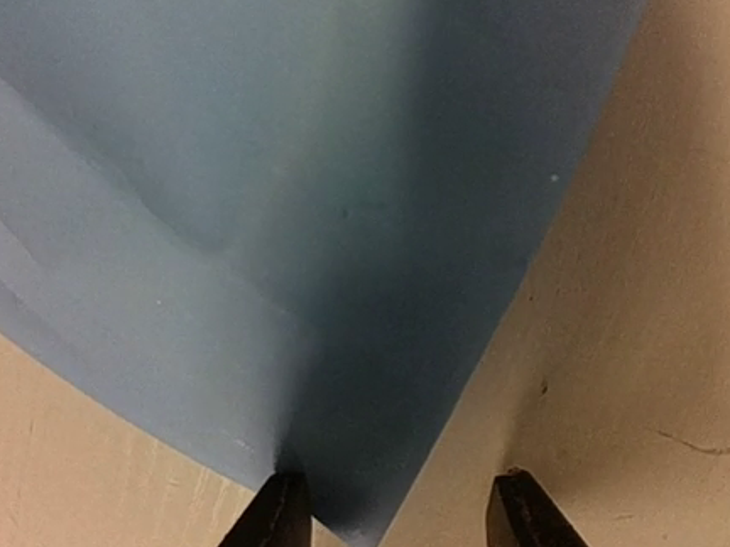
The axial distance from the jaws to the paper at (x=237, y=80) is five centimetres.
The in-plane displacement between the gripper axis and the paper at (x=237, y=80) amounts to three centimetres left and six centimetres up.
